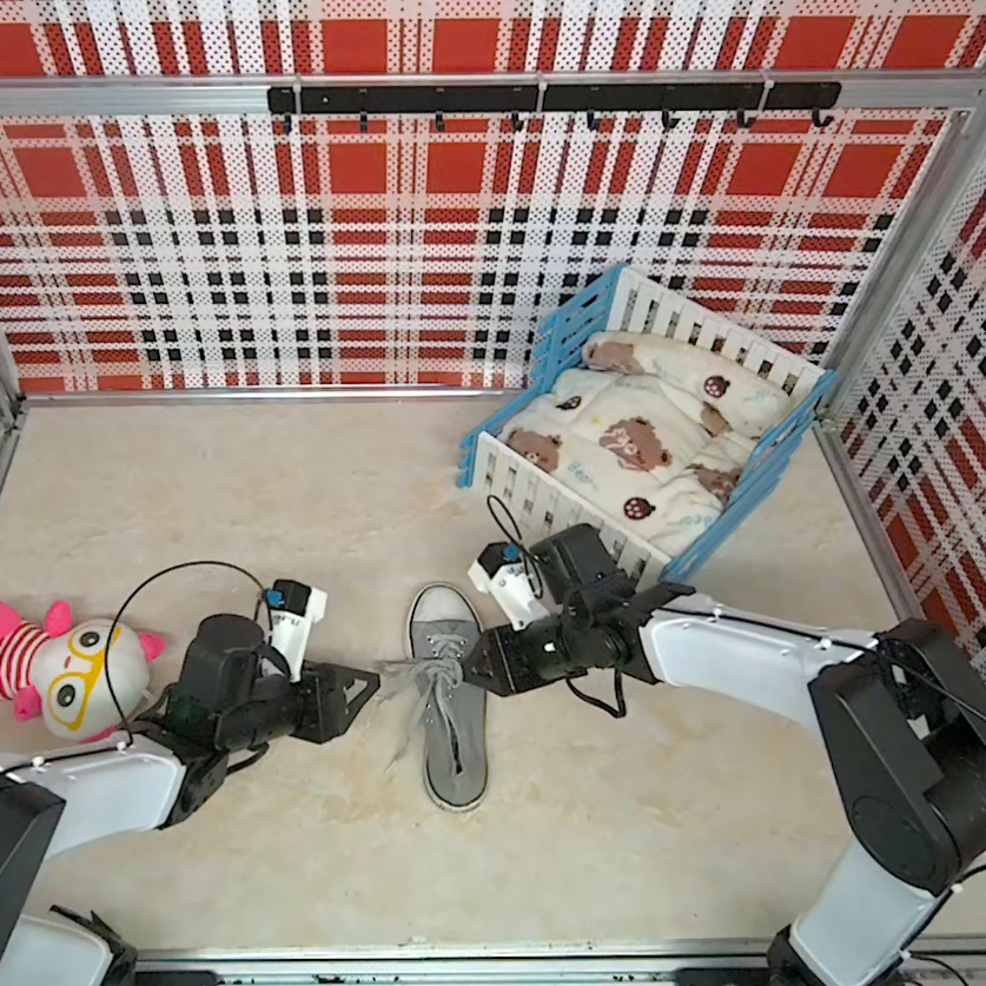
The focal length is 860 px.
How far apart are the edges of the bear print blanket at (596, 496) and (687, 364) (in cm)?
20.6
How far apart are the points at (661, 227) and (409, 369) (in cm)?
39.6
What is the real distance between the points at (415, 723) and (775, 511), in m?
0.549
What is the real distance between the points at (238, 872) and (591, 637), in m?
0.420
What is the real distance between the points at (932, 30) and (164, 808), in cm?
104.0
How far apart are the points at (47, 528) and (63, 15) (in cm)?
58.7
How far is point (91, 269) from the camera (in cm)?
113.6
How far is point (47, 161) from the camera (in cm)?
99.3
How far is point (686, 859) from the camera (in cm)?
84.9
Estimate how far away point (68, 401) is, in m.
1.288
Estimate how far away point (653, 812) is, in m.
0.871
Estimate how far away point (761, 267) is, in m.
1.120
